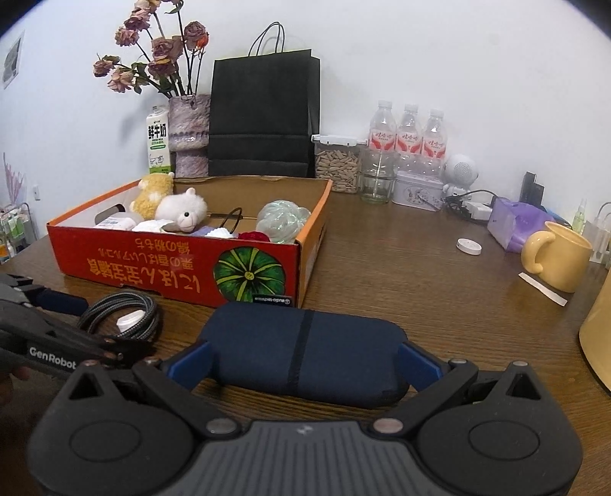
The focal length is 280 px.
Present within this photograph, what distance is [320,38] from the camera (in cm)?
51.7

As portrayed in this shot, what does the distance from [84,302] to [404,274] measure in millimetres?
341

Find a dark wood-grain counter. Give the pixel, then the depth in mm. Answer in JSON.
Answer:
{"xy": [401, 267], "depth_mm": 326}

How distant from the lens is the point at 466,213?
0.535 m

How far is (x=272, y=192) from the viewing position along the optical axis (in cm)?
40.8

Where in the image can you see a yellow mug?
[557, 255]

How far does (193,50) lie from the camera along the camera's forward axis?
463 millimetres

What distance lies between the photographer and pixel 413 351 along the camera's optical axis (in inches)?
4.67

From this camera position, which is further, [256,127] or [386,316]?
[256,127]

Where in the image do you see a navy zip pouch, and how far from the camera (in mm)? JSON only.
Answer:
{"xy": [301, 350], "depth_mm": 167}

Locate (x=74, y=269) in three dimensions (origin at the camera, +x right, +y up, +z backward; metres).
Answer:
(-0.283, 0.008, -0.262)

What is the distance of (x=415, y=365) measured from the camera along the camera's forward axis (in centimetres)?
11.4

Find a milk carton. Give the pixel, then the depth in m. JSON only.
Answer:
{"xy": [158, 139], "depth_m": 0.649}

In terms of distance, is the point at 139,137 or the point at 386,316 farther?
the point at 139,137

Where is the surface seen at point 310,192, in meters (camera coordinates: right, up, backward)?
(0.006, 0.121, -0.398)

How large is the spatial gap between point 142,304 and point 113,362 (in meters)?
0.103

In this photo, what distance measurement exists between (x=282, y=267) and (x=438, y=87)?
2.092 ft

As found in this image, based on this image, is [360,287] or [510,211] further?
[510,211]

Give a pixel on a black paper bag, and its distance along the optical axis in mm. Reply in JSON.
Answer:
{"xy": [264, 114], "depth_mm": 556}

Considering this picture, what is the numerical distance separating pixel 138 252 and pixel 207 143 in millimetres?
534

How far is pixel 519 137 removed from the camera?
20.05 inches

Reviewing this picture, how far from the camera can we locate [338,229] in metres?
0.416
